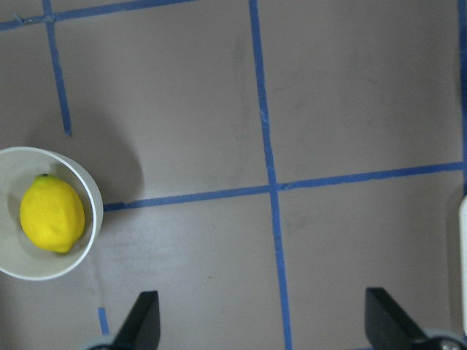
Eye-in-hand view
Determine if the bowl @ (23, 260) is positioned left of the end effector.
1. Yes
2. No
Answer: 1
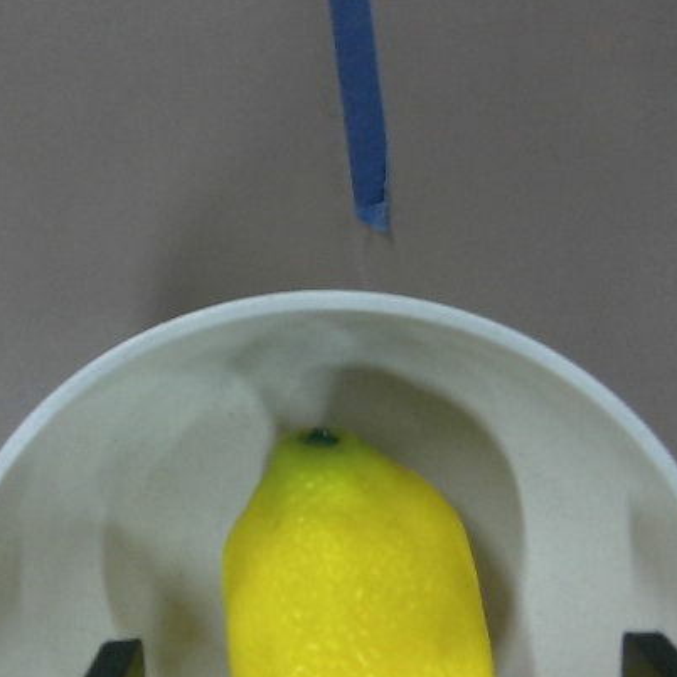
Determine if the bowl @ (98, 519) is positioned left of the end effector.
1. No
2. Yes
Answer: 2
